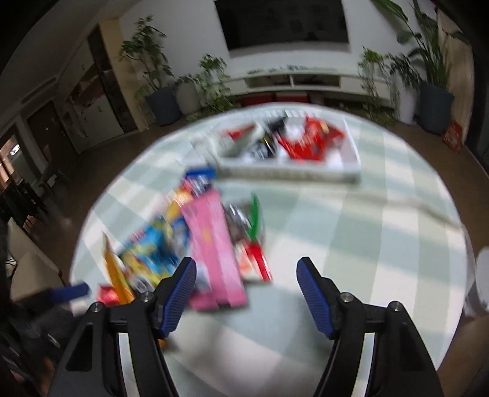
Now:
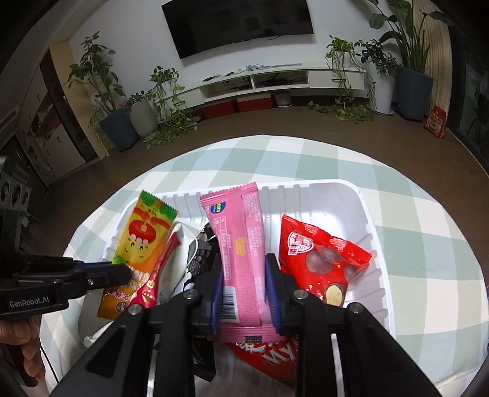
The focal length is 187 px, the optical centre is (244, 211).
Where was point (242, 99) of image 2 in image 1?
[280, 94]
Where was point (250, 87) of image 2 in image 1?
[288, 84]
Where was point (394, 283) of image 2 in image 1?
[363, 155]
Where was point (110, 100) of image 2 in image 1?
[158, 79]
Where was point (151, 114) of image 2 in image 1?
[195, 96]
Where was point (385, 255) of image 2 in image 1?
[358, 147]
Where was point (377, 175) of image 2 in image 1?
[362, 126]
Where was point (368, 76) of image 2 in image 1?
[394, 87]
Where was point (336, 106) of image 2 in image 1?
[363, 111]
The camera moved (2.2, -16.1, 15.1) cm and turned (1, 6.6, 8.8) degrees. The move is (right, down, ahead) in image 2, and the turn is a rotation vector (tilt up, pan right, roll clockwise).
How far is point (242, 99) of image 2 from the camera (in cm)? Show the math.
Same point in image 1: (280, 94)
Lens distortion: too large to triangulate
Depth ≈ 144.4 cm
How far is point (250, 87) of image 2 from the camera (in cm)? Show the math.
Same point in image 1: (288, 84)
Lens distortion: too large to triangulate
Depth ≈ 137.7 cm
